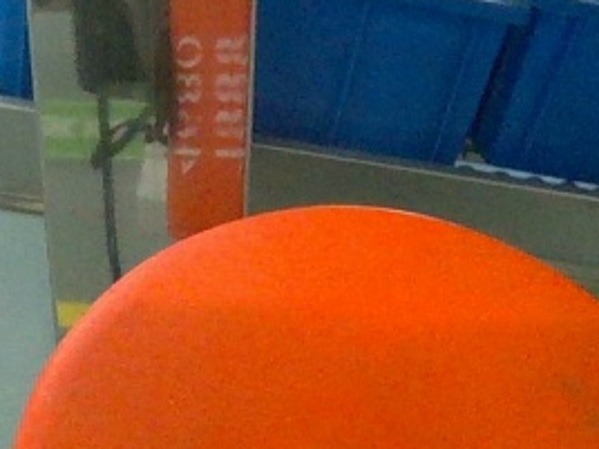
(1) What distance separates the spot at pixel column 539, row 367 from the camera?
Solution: Close to 2.6 in.
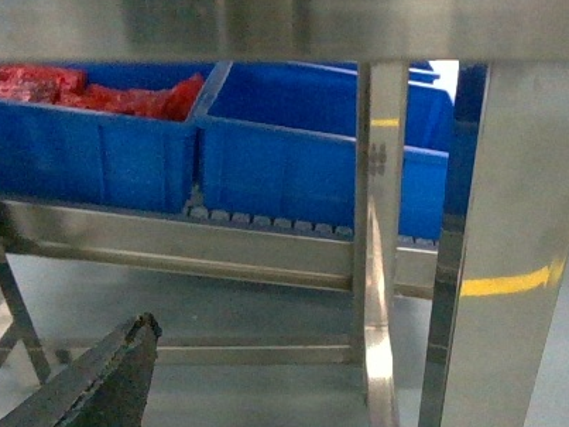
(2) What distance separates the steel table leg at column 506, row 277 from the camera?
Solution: Close to 7.4 in.
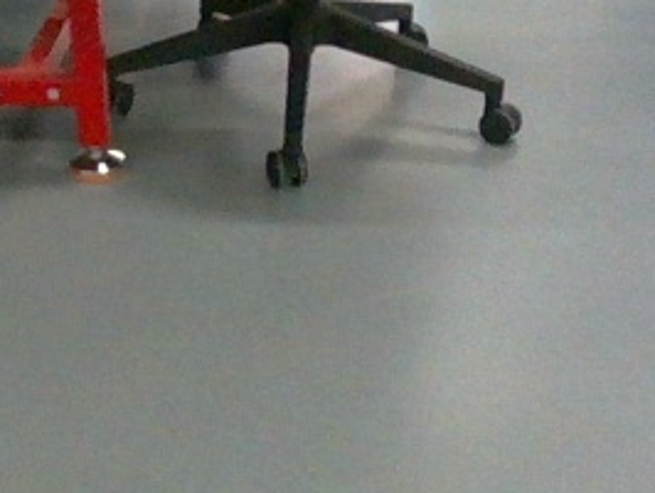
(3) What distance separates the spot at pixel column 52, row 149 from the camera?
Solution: Close to 57.4 in.
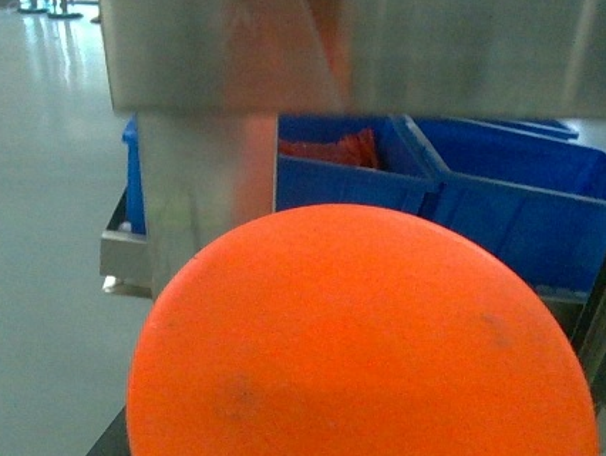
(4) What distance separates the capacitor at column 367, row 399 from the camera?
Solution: Close to 2.4 in.
